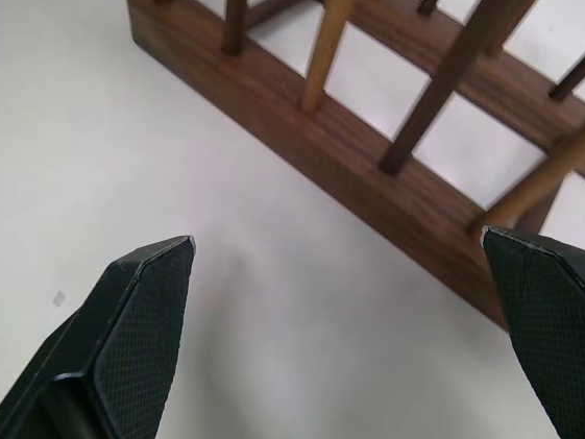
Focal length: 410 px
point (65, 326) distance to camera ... 0.064 meters.
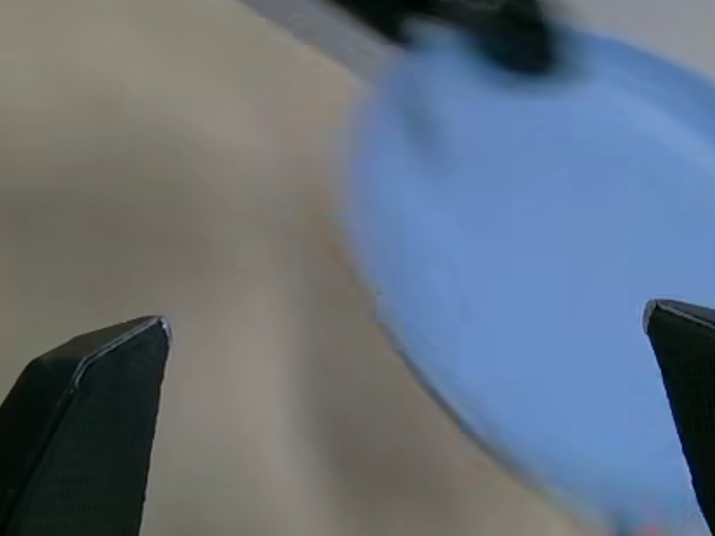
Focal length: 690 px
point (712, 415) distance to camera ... 0.086 meters.
